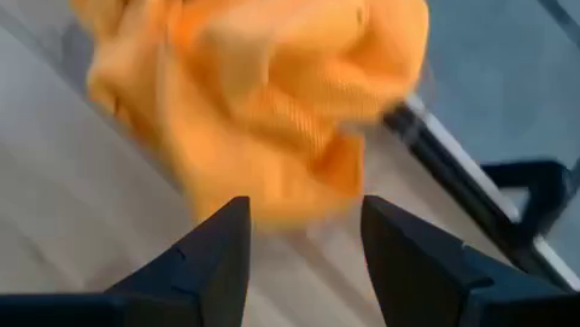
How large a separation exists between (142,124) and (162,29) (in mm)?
61

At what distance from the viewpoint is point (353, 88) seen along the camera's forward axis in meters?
0.216

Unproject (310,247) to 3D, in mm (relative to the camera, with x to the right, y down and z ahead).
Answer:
(17, 71, 334)

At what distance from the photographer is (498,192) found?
367 millimetres

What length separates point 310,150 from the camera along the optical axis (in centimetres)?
22.7

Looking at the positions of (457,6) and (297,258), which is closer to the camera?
(297,258)

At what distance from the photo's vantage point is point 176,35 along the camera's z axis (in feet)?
0.752

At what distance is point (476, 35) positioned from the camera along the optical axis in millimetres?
1370

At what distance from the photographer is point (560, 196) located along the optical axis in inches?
14.02

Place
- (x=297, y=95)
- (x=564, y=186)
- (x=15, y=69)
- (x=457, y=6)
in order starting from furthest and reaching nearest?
(x=457, y=6), (x=564, y=186), (x=15, y=69), (x=297, y=95)

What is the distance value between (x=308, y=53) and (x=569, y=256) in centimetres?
165.2

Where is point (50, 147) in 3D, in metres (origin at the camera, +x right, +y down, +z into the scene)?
(-0.185, -0.012, 0.292)

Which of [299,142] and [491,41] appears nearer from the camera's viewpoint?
[299,142]

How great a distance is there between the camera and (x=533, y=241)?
362mm

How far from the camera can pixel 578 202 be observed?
1.482 m

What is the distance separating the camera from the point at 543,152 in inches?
54.78

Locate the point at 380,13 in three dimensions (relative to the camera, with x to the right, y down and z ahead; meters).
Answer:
(0.052, -0.087, 0.226)

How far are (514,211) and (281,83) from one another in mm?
271

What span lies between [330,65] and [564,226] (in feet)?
5.291

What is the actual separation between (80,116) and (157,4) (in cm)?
12.0

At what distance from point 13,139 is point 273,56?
0.727 feet

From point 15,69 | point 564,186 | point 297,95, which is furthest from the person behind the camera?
point 564,186

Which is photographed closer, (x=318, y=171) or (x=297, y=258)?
(x=318, y=171)
